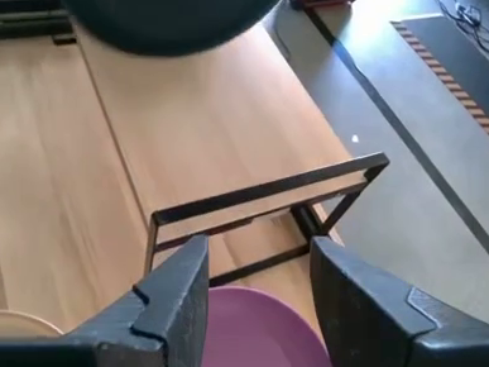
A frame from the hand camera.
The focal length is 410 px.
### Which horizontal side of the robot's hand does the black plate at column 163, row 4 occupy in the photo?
Left.

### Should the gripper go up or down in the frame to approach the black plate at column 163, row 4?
Up.

